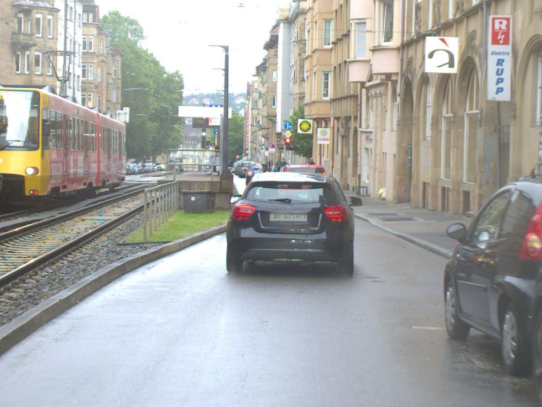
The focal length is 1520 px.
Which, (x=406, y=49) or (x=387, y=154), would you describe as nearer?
(x=406, y=49)

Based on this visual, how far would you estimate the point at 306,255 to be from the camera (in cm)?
2009

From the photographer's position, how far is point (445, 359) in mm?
12334

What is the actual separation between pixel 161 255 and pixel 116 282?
15.3 feet

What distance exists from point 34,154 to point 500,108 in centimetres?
1315

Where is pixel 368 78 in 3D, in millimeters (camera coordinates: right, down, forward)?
(4414, -5625, 68776)

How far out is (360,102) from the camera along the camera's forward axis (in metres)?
78.6

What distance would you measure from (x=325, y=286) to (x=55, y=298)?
15.4 ft

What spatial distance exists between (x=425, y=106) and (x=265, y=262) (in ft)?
118

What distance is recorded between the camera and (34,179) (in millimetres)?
42888

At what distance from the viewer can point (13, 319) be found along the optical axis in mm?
14692

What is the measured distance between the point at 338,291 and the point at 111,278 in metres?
2.75

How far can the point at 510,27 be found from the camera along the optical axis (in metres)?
33.8

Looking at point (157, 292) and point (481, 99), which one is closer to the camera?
point (157, 292)

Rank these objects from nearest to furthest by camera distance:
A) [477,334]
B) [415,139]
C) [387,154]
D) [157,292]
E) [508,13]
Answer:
[477,334] → [157,292] → [508,13] → [415,139] → [387,154]

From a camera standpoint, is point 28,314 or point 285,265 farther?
point 285,265

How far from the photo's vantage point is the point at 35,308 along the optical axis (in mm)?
15516

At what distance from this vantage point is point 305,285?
20089 mm

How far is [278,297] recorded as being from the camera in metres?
17.6

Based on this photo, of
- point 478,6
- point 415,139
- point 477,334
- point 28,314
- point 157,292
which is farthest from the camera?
point 415,139

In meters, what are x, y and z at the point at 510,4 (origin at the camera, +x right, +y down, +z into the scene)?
(5.84, -4.81, 37.10)

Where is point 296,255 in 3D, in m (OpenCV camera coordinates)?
(0.34, 0.69, 20.12)

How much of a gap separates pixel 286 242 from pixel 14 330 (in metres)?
7.66
